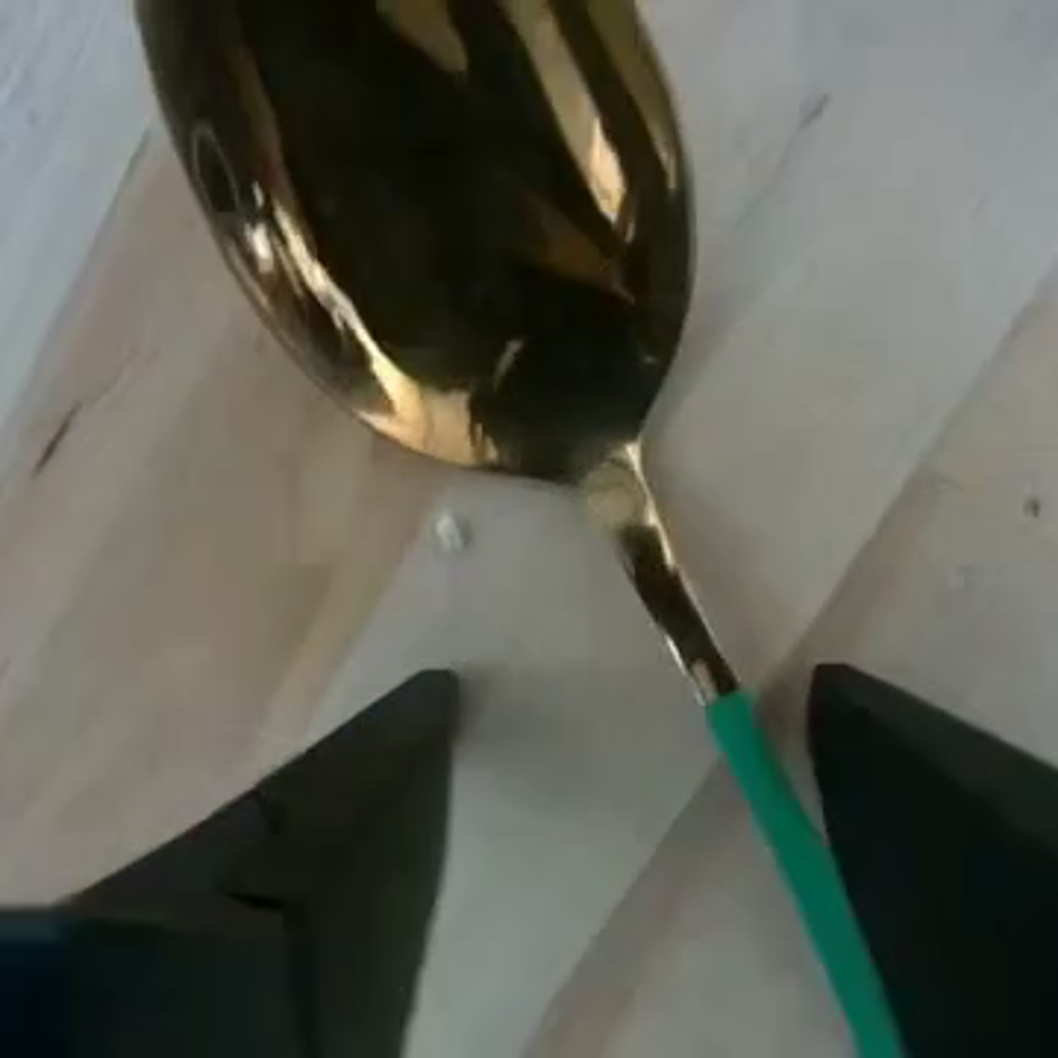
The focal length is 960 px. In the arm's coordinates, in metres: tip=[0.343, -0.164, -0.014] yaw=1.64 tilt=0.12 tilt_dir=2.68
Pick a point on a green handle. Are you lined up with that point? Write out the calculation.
Green handle: at (794, 853)
Where the gripper would land: (635, 698)
Gap right in the image ≈ 0.018 m
Gap up in the image ≈ -0.017 m
Image right, in the arm's axes = (cos(yaw), sin(yaw)) = (cos(1.64), sin(1.64)) = (-0.069, 0.998)
Image up, in the arm's axes = (-sin(yaw), cos(yaw)) = (-0.998, -0.069)
Move = gap right * image right + gap up * image up = 0.018 * (-0.069, 0.998) + (-0.017) * (-0.998, -0.069) = (0.016, 0.019) m
New position = tip + move = (0.343, -0.164) + (0.016, 0.019) = (0.359, -0.145) m
Distance to move = sqrt(0.016^2 + 0.019^2) = 0.025 m
Lined up (within 0.02 m)? 0.025 >= 0.02, so no
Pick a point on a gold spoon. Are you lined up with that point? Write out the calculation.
Gold spoon: at (439, 239)
Where the gripper would land: (635, 698)
Gap right in the image ≈ -0.021 m
Gap up in the image ≈ 0.051 m
Image right, in the arm's axes = (cos(yaw), sin(yaw)) = (cos(1.64), sin(1.64)) = (-0.069, 0.998)
Image up, in the arm's axes = (-sin(yaw), cos(yaw)) = (-0.998, -0.069)
Move = gap right * image right + gap up * image up = -0.021 * (-0.069, 0.998) + 0.051 * (-0.998, -0.069) = (-0.049, -0.024) m
New position = tip + move = (0.343, -0.164) + (-0.049, -0.024) = (0.294, -0.188) m
Distance to move = sqrt((-0.049)^2 + (-0.024)^2) = 0.055 m
Lined up (within 0.02 m)? 0.055 >= 0.02, so no
